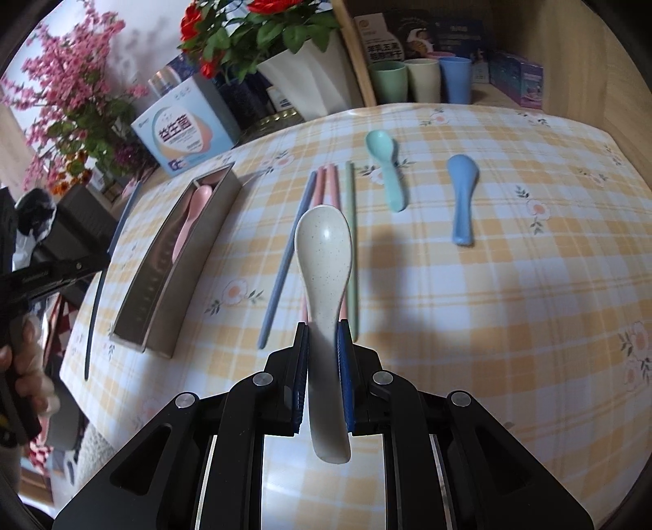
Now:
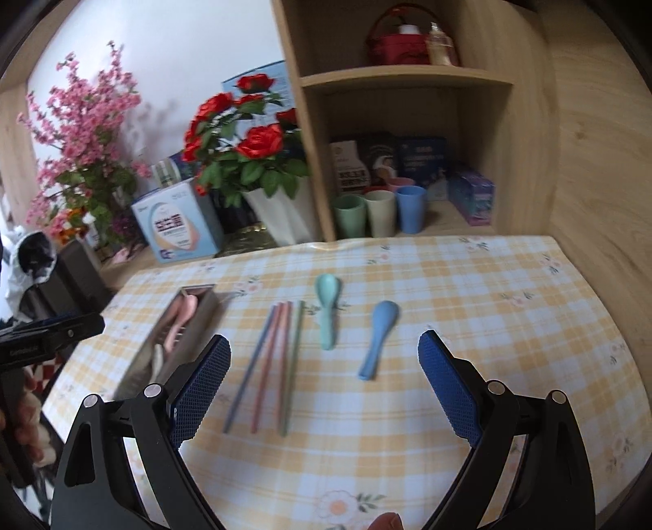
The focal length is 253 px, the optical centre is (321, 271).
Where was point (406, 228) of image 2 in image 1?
[454, 100]
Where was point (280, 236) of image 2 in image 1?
[308, 108]
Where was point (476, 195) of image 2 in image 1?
[525, 74]
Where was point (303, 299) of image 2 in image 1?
[351, 161]
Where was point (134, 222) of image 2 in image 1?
[138, 146]
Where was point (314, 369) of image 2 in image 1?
[385, 236]
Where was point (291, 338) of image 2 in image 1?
[343, 203]
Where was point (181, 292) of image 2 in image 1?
[193, 184]
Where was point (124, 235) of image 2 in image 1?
[129, 165]
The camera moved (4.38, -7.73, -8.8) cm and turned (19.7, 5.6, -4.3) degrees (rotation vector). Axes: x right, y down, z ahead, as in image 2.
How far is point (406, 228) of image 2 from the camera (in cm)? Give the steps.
Same point in image 1: (454, 100)
Lens distortion: too large to triangulate
Estimated depth ≈ 57.7 cm
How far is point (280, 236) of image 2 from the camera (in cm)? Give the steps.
Same point in image 1: (308, 108)
Lens distortion: too large to triangulate
Estimated depth ≈ 57.5 cm
